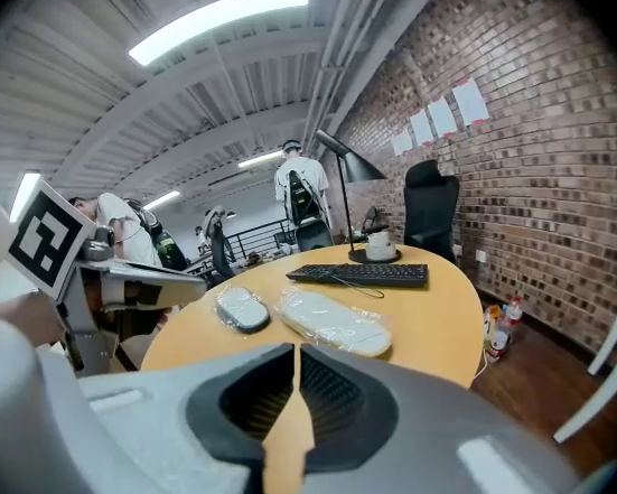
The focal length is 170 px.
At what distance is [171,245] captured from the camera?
130.0cm

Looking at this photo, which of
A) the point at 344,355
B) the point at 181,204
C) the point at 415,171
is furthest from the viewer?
the point at 181,204

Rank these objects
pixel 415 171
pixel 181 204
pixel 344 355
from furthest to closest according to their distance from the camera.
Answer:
pixel 181 204, pixel 415 171, pixel 344 355

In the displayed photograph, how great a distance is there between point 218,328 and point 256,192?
4953 millimetres

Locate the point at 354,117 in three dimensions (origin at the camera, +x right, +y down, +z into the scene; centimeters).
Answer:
(74.4, -205.4, 230.3)

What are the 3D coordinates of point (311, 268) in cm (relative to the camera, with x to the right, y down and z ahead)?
(1.3, 8.0, 63.2)

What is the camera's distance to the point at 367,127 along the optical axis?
2091mm

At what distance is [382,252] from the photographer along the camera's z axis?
0.57m

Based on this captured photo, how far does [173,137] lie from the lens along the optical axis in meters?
2.24

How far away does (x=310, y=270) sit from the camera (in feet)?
1.96

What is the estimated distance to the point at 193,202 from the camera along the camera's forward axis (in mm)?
4285

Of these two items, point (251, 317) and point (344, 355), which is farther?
point (251, 317)

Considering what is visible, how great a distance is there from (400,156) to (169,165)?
3.93m

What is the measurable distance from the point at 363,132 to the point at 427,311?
2778 millimetres

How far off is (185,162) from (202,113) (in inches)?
43.12

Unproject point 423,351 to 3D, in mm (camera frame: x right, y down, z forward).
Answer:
(176, 152, 201)

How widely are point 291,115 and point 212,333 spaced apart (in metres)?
3.55

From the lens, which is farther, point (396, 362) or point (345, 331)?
point (345, 331)

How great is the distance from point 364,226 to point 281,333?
9.142ft

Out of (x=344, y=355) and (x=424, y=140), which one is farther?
(x=424, y=140)

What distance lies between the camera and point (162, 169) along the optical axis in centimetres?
257.6

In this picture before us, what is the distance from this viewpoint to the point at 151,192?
11.094 ft

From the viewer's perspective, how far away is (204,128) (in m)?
2.46
